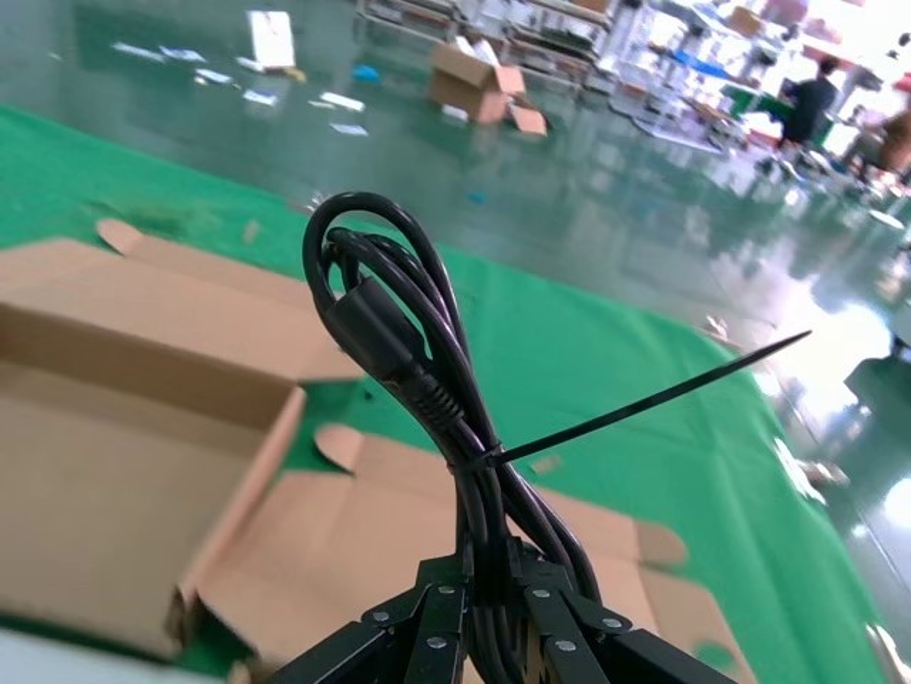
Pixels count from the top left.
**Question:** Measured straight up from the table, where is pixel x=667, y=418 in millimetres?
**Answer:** ~0 millimeters.

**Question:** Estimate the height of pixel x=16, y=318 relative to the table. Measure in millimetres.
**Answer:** ~39 millimeters.

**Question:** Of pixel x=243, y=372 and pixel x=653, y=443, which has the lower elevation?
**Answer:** Pixel x=653, y=443.

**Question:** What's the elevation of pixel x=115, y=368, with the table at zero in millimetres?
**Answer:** ~17 millimeters.

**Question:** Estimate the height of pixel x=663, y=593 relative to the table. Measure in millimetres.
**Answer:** ~17 millimeters.

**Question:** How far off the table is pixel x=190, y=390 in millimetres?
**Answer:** ~18 millimeters.

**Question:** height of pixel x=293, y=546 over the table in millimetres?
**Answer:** ~28 millimeters.

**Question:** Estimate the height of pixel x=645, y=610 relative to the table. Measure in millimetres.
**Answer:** ~20 millimeters.

